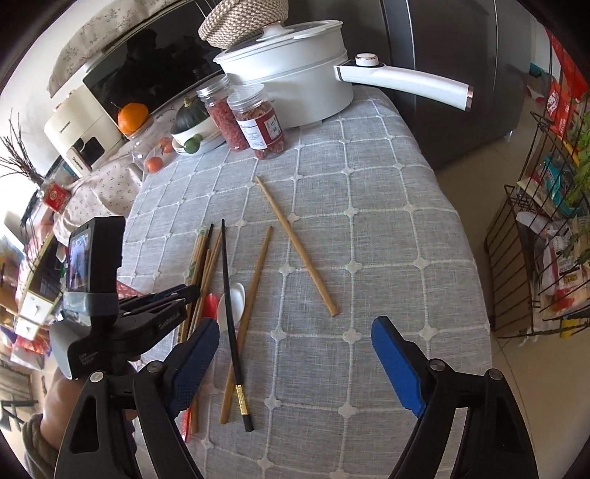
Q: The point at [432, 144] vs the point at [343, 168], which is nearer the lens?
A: The point at [343, 168]
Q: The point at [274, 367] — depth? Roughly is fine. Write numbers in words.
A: Twenty centimetres
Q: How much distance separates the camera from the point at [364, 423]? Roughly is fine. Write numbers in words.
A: Fifteen centimetres
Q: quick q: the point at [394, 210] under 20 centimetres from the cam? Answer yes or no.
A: No
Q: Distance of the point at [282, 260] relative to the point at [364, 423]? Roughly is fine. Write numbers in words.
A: Nineteen centimetres
